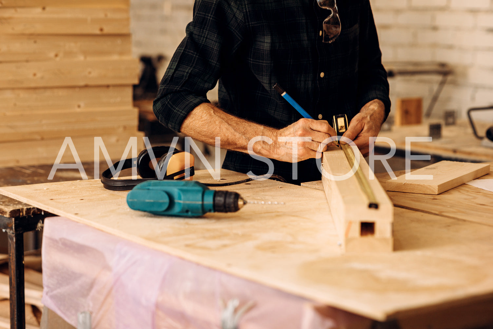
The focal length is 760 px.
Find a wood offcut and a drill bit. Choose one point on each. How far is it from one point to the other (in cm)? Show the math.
Wood offcut: at (438, 177), depth ≈ 187.1 cm
Drill bit: at (260, 202), depth ≈ 155.2 cm
Gap across the image ≈ 44.2 cm
Depth gap = 187.1 − 155.2 = 31.9 cm
Distance = √(gap across the image² + depth gap²) = √(44.2² + 31.9²) = 54.5 cm
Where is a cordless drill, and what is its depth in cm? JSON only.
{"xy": [182, 198], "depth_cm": 149.8}
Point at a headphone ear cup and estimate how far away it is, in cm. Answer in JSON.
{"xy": [148, 163], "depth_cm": 181.6}
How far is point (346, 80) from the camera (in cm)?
213.1
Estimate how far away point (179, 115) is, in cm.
189.2
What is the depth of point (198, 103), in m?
1.882
